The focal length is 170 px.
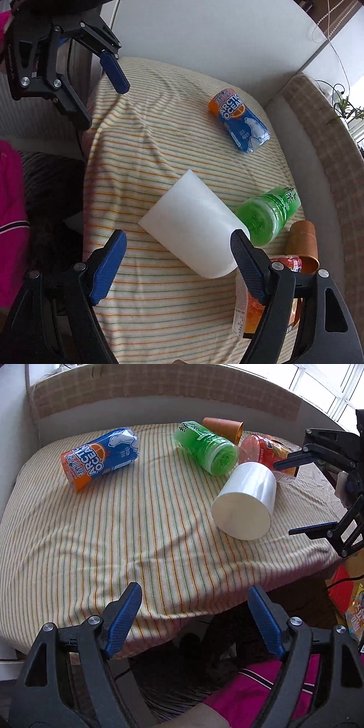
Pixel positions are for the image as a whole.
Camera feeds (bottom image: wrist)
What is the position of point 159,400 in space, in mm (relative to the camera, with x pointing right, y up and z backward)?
(-73, 415, -362)

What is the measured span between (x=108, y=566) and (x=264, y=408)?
0.661 m

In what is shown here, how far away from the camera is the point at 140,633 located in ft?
0.519

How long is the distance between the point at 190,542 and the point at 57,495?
0.743ft

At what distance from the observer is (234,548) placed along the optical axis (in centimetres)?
21.1

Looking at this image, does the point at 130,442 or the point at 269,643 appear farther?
the point at 130,442

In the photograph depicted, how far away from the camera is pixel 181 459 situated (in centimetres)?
28.5

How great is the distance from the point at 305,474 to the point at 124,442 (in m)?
0.436

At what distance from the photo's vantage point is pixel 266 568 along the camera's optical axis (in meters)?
0.198

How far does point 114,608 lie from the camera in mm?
83

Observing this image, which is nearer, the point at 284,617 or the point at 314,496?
the point at 284,617

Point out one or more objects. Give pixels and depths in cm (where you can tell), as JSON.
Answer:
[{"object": "green bottle", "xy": [206, 445], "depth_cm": 23.1}, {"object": "brown paper cup", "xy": [223, 427], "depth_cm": 28.4}, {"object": "floor", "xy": [273, 595]}, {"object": "plain white cup", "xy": [245, 501], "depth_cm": 16.7}, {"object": "red-orange drink packet", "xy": [265, 448], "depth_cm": 21.7}, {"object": "blue-orange Arctic Ocean can", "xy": [100, 454], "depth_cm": 20.0}]

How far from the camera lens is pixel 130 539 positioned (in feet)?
0.664

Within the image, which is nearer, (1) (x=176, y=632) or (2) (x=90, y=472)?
(1) (x=176, y=632)

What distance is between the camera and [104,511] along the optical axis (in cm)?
21.3

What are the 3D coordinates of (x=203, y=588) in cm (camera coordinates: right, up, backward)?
(2.3, -4.5, -17.9)

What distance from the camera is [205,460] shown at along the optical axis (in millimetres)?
242

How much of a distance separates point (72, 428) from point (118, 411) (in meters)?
0.152
